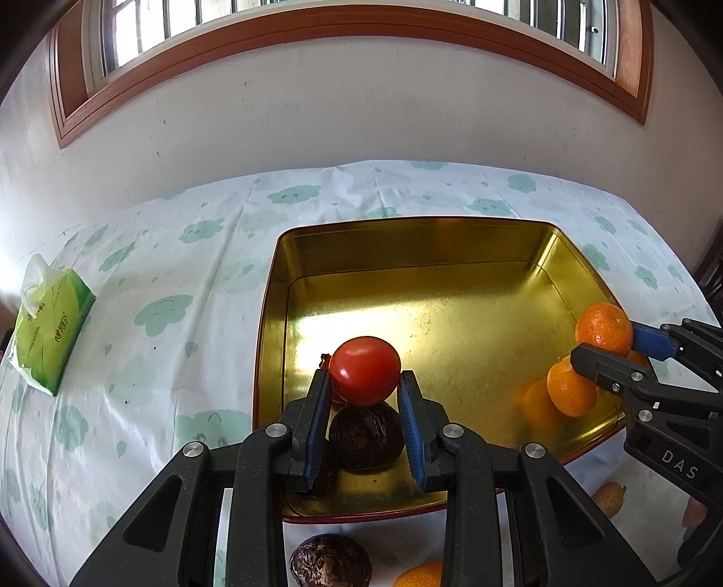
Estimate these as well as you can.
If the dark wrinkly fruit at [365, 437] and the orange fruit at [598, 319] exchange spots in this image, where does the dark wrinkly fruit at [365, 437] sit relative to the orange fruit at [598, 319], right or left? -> Right.
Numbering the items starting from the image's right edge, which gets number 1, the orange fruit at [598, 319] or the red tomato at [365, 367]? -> The orange fruit.
